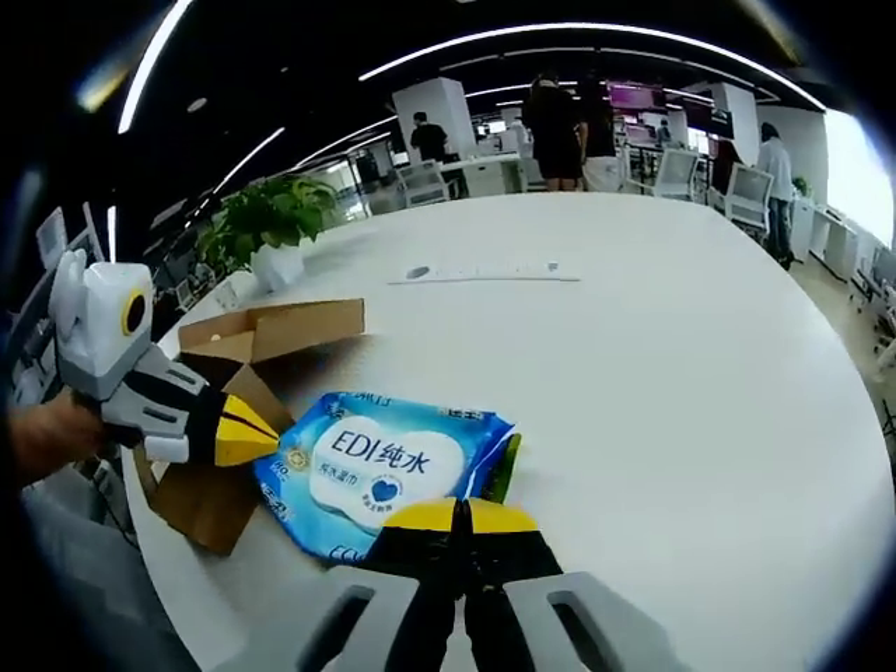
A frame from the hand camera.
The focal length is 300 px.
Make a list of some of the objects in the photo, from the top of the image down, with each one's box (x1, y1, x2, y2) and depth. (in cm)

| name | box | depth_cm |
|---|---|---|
| white office chair | [627, 148, 700, 202] | 140.2 |
| white desk | [441, 153, 526, 197] | 260.9 |
| white office chair | [521, 157, 546, 192] | 253.3 |
| white office chair | [396, 160, 449, 207] | 281.6 |
| green potted plant | [197, 176, 336, 290] | 51.8 |
| white power strip | [388, 262, 581, 284] | 37.9 |
| blue wet wipes pack | [253, 392, 512, 563] | 17.1 |

